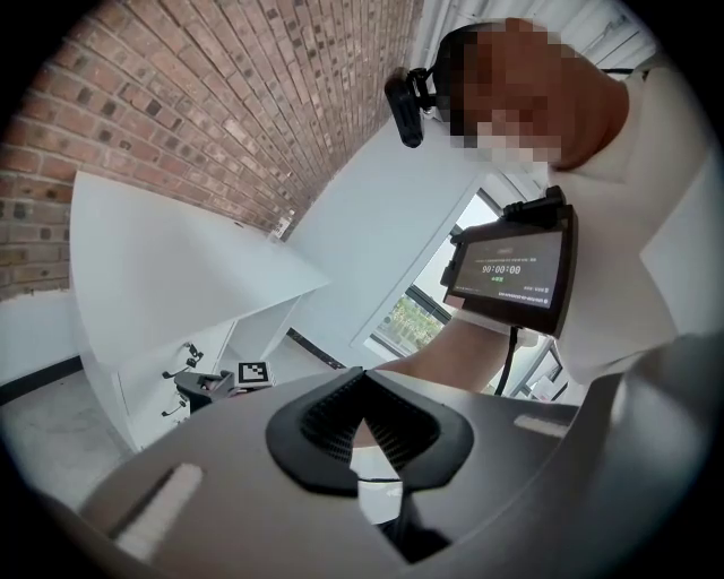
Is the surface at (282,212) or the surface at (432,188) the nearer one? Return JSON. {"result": "surface at (282,212)"}
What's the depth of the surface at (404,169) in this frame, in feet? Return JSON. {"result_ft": 4.8}
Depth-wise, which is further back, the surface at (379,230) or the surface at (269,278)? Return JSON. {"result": "surface at (379,230)"}
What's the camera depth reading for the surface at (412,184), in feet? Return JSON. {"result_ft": 4.9}
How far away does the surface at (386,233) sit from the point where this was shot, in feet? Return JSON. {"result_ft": 5.1}
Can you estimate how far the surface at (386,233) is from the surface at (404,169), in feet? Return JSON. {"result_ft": 2.3}
